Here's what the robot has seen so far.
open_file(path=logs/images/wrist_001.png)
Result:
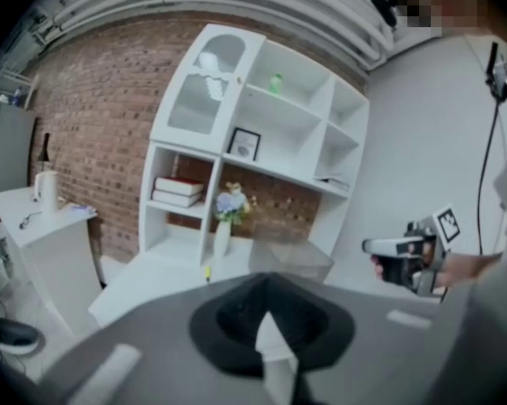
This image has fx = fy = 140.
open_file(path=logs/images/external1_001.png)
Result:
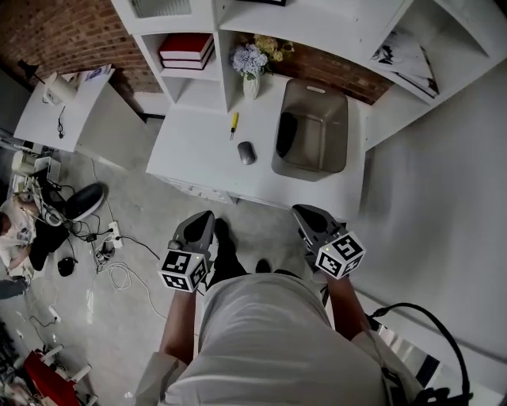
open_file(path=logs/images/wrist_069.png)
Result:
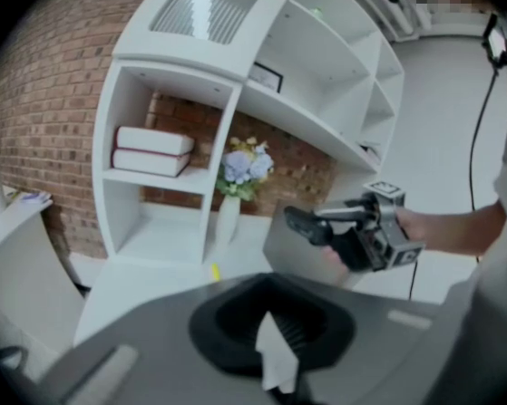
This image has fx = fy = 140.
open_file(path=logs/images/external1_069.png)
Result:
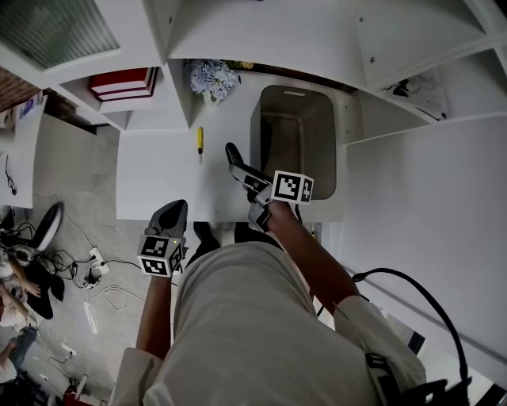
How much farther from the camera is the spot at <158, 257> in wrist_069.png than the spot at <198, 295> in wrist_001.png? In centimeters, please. 29 centimeters
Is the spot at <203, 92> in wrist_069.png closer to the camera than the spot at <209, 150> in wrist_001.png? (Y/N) Y
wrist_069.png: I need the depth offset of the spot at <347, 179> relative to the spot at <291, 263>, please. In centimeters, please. 30 centimeters
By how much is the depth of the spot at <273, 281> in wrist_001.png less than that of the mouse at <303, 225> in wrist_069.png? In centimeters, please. 13 centimeters
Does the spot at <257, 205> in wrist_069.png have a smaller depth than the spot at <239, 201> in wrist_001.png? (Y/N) N
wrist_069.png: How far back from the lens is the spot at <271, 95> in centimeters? 27 centimeters
